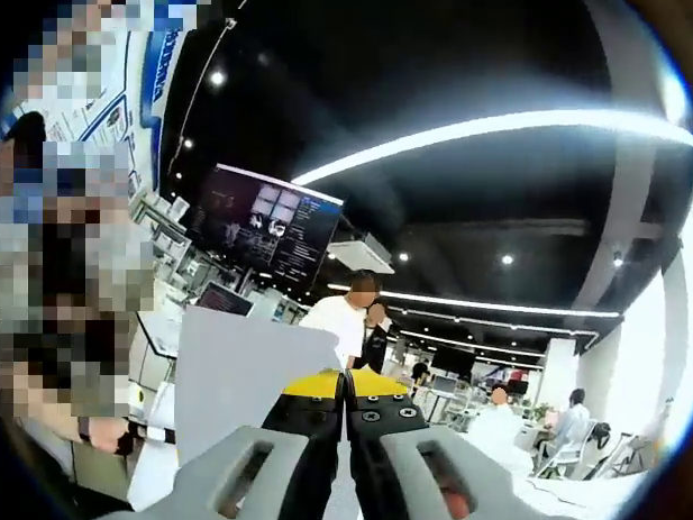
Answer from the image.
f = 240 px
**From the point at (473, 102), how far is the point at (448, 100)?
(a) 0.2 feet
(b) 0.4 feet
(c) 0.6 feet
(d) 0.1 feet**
c

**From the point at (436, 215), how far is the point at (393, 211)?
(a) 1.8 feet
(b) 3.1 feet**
a

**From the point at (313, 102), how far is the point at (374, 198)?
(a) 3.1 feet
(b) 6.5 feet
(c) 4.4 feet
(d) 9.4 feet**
c

